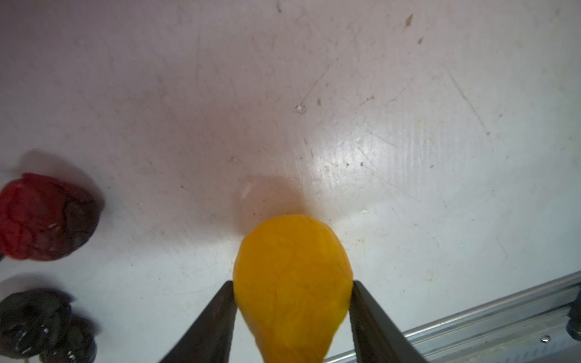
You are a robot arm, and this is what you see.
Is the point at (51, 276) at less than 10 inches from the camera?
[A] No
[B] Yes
[B]
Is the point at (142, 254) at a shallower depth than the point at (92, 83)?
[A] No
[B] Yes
[A]
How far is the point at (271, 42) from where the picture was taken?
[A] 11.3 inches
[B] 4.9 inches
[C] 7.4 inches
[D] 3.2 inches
[D]
